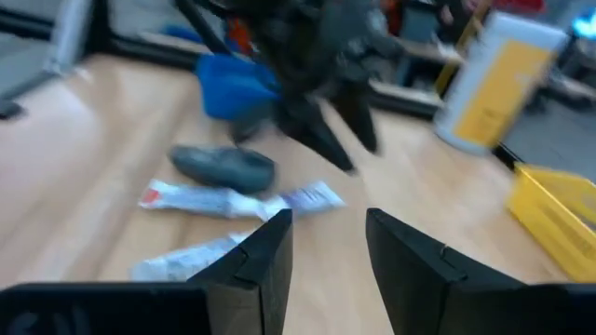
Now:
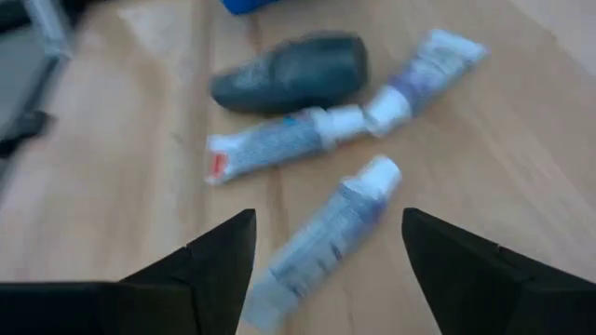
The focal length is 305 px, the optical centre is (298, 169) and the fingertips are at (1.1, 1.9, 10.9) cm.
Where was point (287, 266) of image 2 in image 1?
[175, 261]
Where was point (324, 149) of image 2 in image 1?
[227, 215]
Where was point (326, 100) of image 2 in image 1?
[243, 188]
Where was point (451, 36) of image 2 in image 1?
[328, 188]
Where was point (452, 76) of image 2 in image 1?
[319, 207]
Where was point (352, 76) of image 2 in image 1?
[263, 182]
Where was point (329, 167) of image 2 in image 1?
[225, 224]
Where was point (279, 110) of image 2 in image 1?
[211, 182]
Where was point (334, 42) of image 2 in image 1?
[261, 161]
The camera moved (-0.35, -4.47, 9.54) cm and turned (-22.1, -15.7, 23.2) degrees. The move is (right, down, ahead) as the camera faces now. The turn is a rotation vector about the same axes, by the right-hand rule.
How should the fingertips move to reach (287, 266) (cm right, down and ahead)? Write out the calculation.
In image 1: (175, 261)
Lens distortion: small
With the camera's turn undone = (175, 261) rotated by (22.1, 15.7, -23.2) degrees = (286, 162)
Disparity in y = 162 - 266 = -104 px
Pixels from centre = 162 - 169 = -7 px
Depth = (focal length * move down - pixels from centre * move ahead) / disparity = (305 * (-4.47) - (-7) * 9.54) / (-104) = (-1363.35 - (-66.78)) / (-104) = -1296.57 / (-104) = 12.5 cm
Right of the camera = (x - centre x) * depth / focal length = (287 - 298) * 12.5 / 305 = -0.5 cm
Down from the camera = (y - centre y) * depth / focal length = (266 - 169) * 12.5 / 305 = 4.0 cm
Offset = (right, down, depth) - fingertips = (-0.5, 4.0, 12.5) - (1.1, 1.9, 10.9) = (-1.6, 2.1, 1.6) cm
Would closing now pinch that exact spot? no
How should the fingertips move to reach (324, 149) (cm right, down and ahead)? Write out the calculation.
In image 1: (227, 215)
Lens distortion: small
With the camera's turn undone = (227, 215) rotated by (22.1, 15.7, -23.2) degrees = (310, 106)
Disparity in y = 106 - 149 = -43 px
Pixels from centre = 106 - 169 = -63 px
Depth = (focal length * move down - pixels from centre * move ahead) / disparity = (305 * (-4.47) - (-63) * 9.54) / (-43) = (-1363.35 - (-601.02)) / (-43) = -762.33 / (-43) = 17.7 cm
Right of the camera = (x - centre x) * depth / focal length = (324 - 298) * 17.7 / 305 = 1.5 cm
Down from the camera = (y - centre y) * depth / focal length = (149 - 169) * 17.7 / 305 = -1.2 cm
Offset = (right, down, depth) - fingertips = (1.5, -1.2, 17.7) - (1.1, 1.9, 10.9) = (0.4, -3.1, 6.8) cm
Would closing now pinch that exact spot? no
